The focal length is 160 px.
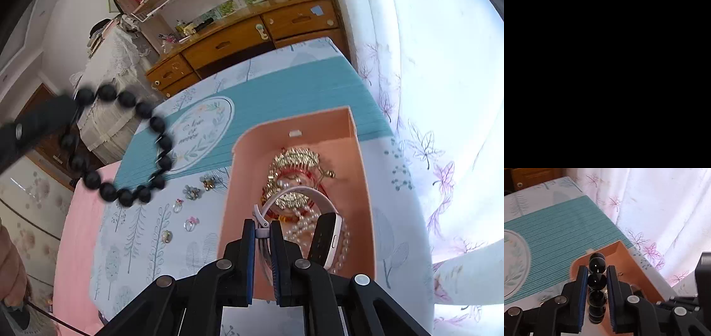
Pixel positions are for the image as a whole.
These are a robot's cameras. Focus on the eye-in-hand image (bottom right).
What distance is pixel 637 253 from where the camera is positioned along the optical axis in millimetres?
383

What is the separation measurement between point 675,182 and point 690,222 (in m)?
0.113

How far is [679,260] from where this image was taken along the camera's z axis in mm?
411

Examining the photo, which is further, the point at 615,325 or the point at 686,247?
the point at 686,247

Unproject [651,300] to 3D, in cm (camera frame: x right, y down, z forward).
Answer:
(9.7, 10.9, 31.9)

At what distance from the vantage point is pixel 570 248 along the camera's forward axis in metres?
0.360

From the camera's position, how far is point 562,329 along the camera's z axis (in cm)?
7.1

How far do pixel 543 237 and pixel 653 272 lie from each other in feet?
0.932

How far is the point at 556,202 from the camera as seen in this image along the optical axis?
1.444ft

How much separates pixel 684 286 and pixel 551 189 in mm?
511

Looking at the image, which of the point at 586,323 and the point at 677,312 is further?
the point at 586,323

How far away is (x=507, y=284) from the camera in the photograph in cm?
28.2

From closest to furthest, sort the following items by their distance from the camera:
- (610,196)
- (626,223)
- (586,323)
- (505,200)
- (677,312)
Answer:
(677,312), (586,323), (505,200), (626,223), (610,196)

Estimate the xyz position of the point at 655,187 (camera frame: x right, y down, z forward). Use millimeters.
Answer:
(136, -175, 389)

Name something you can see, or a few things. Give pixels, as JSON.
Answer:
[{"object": "black bead bracelet", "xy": [596, 283]}]

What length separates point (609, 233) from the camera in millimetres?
406

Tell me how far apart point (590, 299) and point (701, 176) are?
374mm

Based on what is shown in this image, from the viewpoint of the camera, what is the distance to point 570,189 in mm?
484
